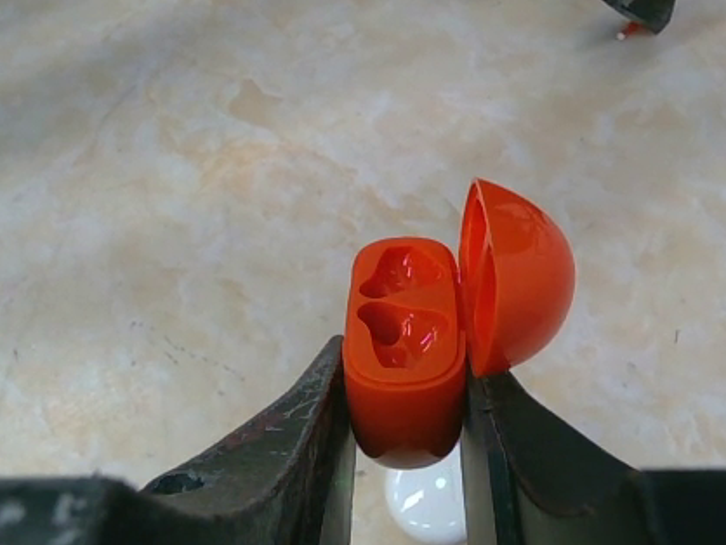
Q1. What is the depth value of pixel [544, 325]?
A. 0.11 m
B. 0.19 m
C. 0.56 m
D. 0.33 m
A1. A. 0.11 m

Q2. What's the camera's distance to pixel [615, 249]?
A. 0.79 m
B. 0.36 m
A2. B. 0.36 m

Q3. Please compute the straight-line distance between pixel [353, 431] and pixel [615, 249].
A. 0.28 m
B. 0.19 m
A3. A. 0.28 m

Q4. Any idea how far pixel [648, 216] is from pixel [544, 325]?
A. 0.57 m
B. 0.15 m
C. 0.29 m
A4. C. 0.29 m

